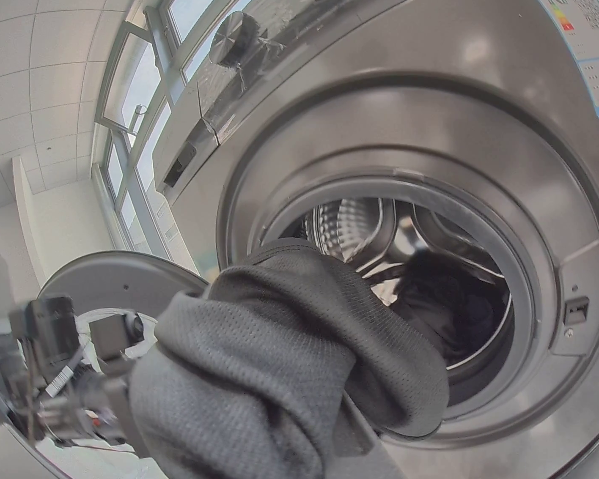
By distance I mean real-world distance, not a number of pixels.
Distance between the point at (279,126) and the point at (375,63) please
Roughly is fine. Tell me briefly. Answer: Somewhere around 10 cm.
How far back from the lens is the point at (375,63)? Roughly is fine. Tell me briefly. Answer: That's 12 cm.
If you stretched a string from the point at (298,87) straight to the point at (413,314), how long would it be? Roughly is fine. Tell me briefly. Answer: Roughly 32 cm in a straight line.
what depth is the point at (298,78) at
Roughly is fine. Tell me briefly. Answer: The point at (298,78) sits about 16 cm away.
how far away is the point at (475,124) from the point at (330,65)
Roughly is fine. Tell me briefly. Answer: Looks like 11 cm.
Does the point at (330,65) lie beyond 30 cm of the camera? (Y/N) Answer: N
